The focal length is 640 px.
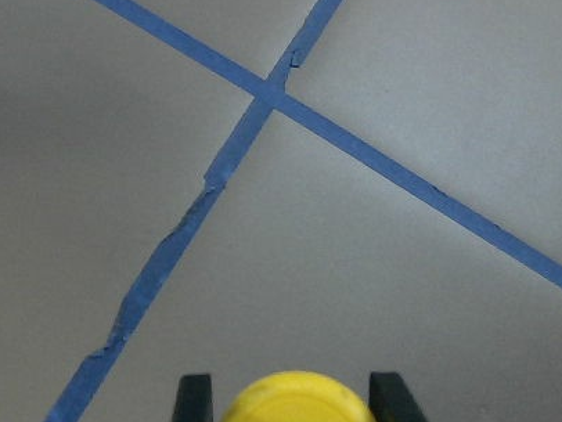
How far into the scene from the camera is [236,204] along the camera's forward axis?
0.897ft

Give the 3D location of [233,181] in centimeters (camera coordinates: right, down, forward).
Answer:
(-2.1, -1.3, 27.6)

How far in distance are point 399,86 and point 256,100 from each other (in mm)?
74

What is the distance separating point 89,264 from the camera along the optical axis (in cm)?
24.7

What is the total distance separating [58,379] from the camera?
23.3cm

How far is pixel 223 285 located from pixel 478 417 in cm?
12.2

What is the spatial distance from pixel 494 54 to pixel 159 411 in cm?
24.4

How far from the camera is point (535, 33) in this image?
1.162 feet

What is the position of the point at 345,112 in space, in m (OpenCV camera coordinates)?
(0.030, -0.046, 0.302)

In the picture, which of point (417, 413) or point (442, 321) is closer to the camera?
point (417, 413)

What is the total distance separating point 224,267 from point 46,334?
0.07 meters

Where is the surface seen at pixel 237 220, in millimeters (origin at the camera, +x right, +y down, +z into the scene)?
(-19, 4, 271)

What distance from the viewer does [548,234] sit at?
0.32 m

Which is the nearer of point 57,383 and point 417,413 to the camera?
point 417,413

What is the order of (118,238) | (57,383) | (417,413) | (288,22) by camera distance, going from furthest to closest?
(288,22) > (118,238) > (57,383) > (417,413)

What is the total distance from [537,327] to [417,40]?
14.9 cm

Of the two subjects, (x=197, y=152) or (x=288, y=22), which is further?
(x=288, y=22)

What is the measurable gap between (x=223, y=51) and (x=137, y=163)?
6.8 cm

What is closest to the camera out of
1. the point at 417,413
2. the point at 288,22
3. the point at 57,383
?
the point at 417,413

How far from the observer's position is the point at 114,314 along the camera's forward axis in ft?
0.81

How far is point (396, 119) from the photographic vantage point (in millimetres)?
310

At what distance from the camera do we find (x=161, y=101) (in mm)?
275

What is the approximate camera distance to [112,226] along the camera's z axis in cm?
25.4
